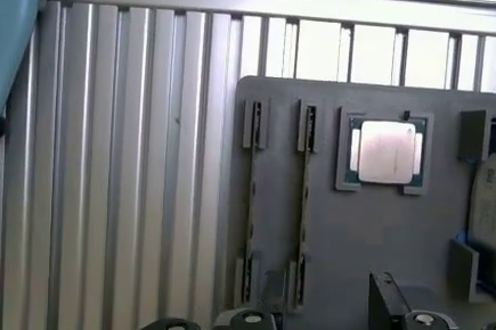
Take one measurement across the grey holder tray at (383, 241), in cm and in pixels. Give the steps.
True size ≈ 17.2 cm
Edge pixels: (230, 210), (465, 226)
Size in the image = sqrt((465 - 230)^2 + (226 - 210)^2) = 236 px
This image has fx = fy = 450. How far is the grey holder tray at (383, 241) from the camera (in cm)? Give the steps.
Distance from the camera = focal length * true size / size in the image = 450 * 17.2 / 236 = 32.8 cm
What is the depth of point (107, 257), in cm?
32.6
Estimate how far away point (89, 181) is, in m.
0.323
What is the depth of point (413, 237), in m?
0.325
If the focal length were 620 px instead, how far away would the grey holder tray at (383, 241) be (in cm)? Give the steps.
Distance from the camera = focal length * true size / size in the image = 620 * 17.2 / 236 = 45.2 cm
